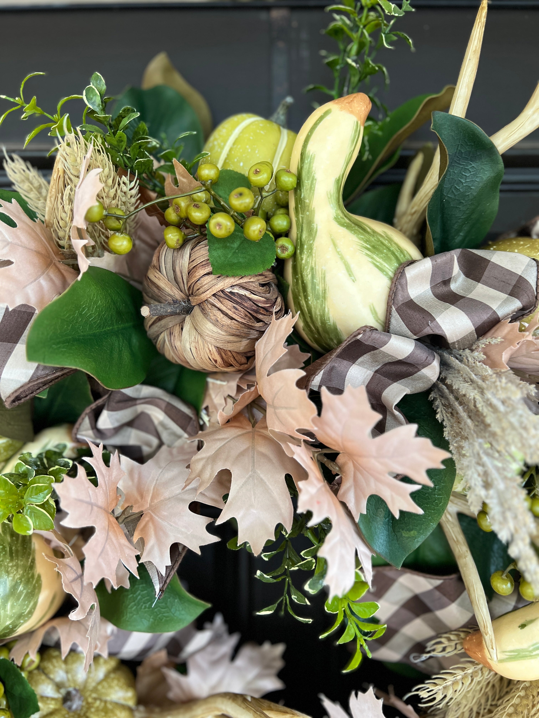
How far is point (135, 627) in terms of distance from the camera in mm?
549

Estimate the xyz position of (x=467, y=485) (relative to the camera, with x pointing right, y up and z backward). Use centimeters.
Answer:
(20, -13, -48)

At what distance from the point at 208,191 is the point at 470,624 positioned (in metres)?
0.60

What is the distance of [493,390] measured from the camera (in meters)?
0.37

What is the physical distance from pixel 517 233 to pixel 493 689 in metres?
0.56

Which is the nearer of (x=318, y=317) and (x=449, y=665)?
(x=318, y=317)

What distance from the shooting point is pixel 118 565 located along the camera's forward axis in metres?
0.50

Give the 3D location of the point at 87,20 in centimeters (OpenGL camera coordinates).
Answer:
(-28, 52, -73)

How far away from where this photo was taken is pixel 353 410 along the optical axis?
0.36m

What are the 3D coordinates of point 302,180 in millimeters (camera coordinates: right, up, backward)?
(31, 169, -454)

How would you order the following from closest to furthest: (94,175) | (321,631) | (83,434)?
(94,175) → (83,434) → (321,631)

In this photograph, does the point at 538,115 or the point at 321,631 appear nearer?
the point at 538,115

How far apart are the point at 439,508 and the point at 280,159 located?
0.38 meters

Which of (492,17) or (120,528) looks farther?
(492,17)

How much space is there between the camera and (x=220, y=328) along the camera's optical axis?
0.45m

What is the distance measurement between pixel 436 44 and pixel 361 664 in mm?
929

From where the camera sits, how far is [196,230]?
0.48m

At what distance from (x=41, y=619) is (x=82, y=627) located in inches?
2.4

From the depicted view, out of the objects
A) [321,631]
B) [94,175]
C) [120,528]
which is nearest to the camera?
[94,175]

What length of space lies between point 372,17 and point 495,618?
712 mm

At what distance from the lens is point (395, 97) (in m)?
0.71

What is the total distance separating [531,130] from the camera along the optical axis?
1.60 feet

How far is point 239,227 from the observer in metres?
0.45
